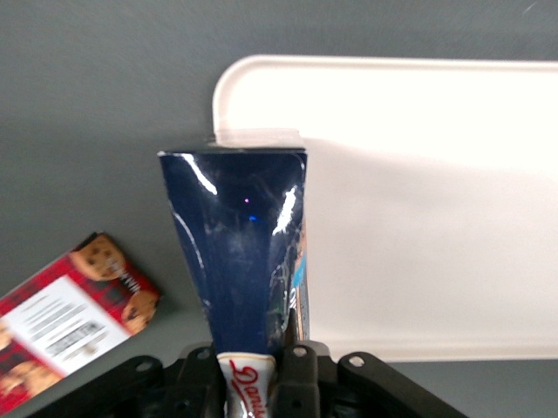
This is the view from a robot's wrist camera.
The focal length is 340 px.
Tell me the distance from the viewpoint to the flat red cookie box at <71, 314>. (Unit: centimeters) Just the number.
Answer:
23.3
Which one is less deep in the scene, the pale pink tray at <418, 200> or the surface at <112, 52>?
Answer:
surface at <112, 52>
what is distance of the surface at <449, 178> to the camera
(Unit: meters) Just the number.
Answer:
0.249
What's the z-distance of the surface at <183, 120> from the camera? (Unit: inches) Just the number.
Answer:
9.0
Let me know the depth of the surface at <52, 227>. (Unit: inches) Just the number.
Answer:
9.9
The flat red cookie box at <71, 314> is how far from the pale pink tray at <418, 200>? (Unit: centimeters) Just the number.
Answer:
26.2
